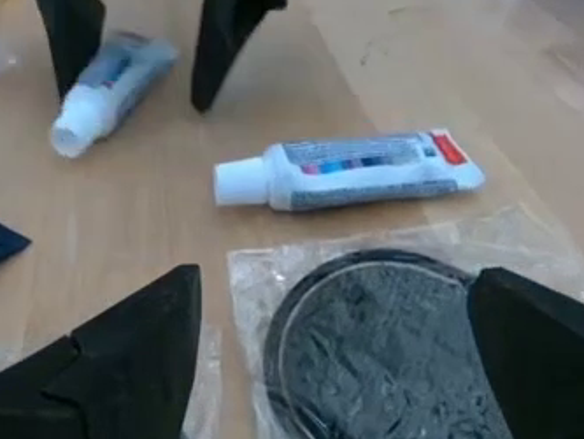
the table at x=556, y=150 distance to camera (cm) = 24.3
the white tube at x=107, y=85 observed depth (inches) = 9.9
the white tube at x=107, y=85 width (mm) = 26
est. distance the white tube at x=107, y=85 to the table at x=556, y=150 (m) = 0.197
